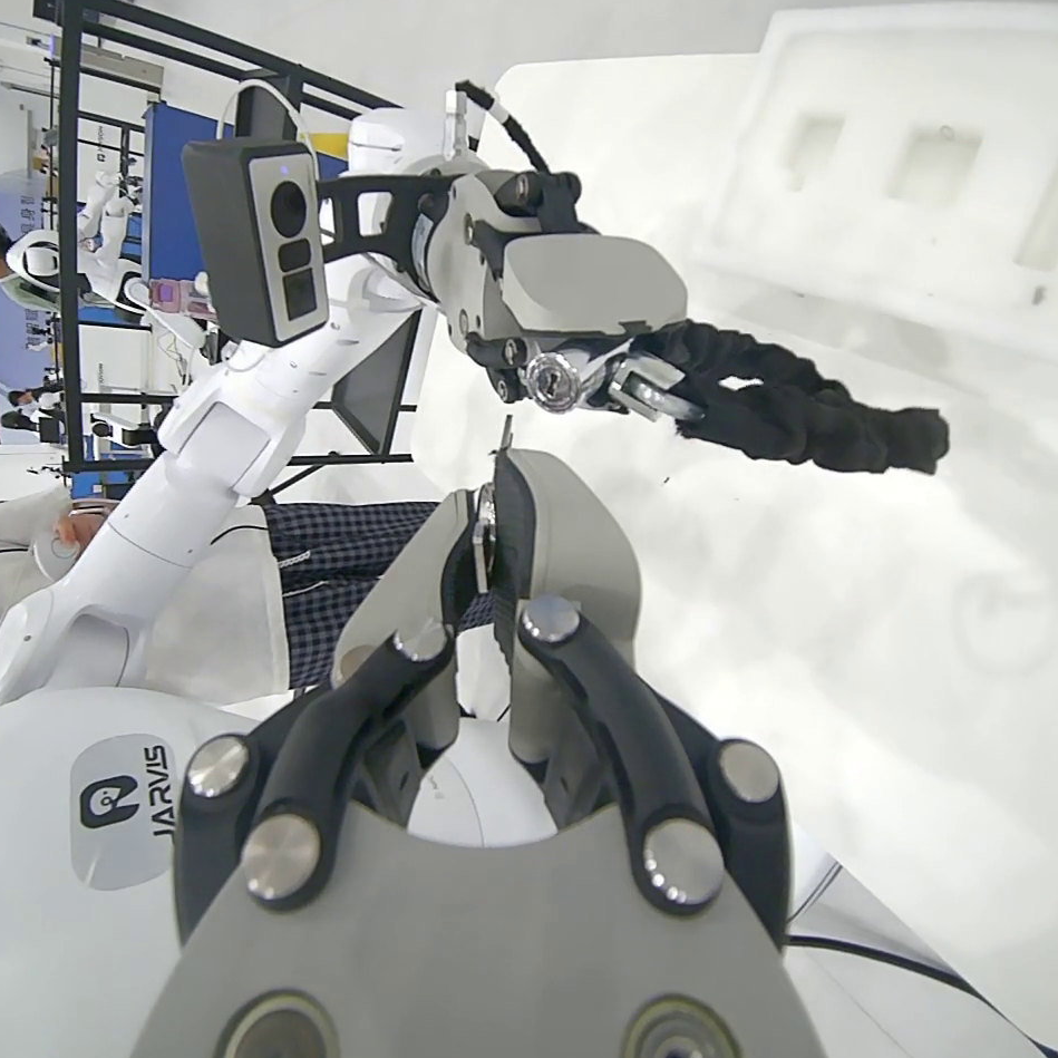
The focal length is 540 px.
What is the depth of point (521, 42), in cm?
150.8
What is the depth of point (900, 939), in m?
0.919
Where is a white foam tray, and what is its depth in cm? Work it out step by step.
Location: (980, 158)
Opposite edges: (934, 308), (1017, 7)
Span in the image = sqrt((1017 - 934)^2 + (308 - 7)^2) = 312 px
Physical span ≈ 19.3 cm
Depth = focal length * physical span / span in the image = 540 * 19.3 / 312 = 33.4 cm
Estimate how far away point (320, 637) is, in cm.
94.1
